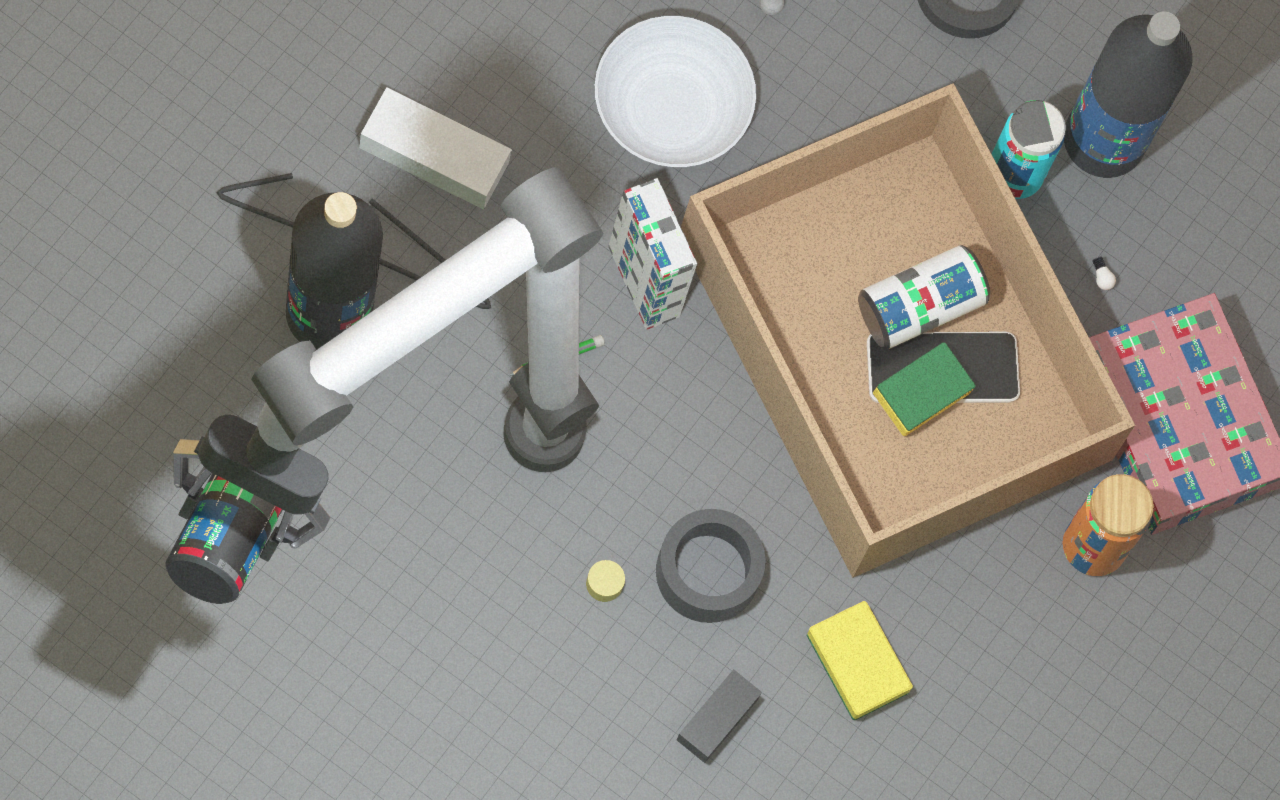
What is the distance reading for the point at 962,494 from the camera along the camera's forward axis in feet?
15.464

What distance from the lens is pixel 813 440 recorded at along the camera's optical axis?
4.724 metres

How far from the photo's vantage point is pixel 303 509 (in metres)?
4.277

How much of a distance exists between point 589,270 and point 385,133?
0.251 meters

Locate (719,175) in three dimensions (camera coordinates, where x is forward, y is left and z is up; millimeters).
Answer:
(4920, -82, 232)

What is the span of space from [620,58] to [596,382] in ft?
1.132

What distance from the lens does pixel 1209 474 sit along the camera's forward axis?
4.815 metres

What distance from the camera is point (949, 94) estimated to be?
4.843 m

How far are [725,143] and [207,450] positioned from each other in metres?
0.854

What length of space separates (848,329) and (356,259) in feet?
1.868

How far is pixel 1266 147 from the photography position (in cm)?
498.9

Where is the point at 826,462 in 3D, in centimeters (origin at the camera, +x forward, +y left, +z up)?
(471.2, -18.4, -6.2)

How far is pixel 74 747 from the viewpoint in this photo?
15.326 feet

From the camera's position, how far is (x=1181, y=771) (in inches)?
187.93
